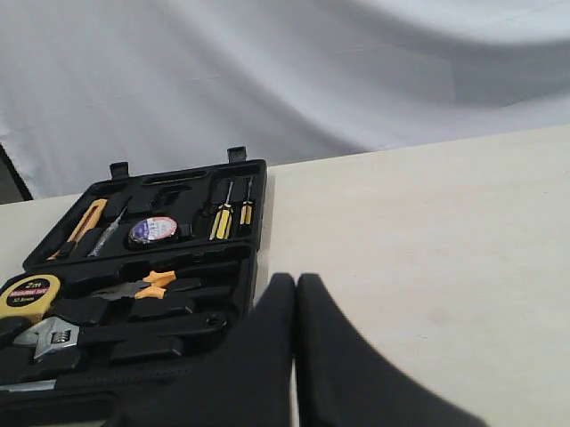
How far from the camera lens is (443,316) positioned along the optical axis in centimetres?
36.5

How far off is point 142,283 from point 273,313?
384mm

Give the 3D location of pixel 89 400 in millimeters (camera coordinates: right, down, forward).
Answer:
(-139, 148, 317)

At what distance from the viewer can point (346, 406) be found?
5.8 cm

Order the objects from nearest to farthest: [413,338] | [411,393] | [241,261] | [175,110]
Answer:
[411,393], [413,338], [241,261], [175,110]

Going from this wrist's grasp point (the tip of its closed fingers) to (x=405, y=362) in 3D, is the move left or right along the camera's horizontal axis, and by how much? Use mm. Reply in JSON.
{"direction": "right", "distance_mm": 90}

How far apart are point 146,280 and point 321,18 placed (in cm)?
60.4

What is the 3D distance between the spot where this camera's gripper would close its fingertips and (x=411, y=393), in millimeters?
59

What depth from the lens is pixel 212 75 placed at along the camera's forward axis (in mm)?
924

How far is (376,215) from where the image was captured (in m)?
0.517

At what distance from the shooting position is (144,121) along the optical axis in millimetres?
1015

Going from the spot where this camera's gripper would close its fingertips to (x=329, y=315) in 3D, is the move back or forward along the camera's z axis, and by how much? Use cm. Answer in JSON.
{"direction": "back", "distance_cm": 2.9}

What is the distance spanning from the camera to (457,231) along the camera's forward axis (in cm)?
46.3

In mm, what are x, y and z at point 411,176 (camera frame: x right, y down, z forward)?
(169, -25, 587)

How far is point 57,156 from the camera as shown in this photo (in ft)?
3.621

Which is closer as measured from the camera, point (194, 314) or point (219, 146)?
point (194, 314)

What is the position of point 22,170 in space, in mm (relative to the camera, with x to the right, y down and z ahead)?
(-671, -63, 1140)

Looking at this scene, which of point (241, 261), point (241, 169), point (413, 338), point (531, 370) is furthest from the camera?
point (241, 169)

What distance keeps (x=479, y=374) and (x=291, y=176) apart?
0.394m

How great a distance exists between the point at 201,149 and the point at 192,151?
2.5cm

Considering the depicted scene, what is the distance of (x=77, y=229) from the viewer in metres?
0.567

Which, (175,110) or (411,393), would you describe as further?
(175,110)

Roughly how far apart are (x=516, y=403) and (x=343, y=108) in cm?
69.8

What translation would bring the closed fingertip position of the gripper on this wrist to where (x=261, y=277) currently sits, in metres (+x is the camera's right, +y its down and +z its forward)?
(-0.025, 0.051, 0.331)

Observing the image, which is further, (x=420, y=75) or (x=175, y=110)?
(x=175, y=110)

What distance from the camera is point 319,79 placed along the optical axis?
88.9 cm

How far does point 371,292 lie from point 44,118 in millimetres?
958
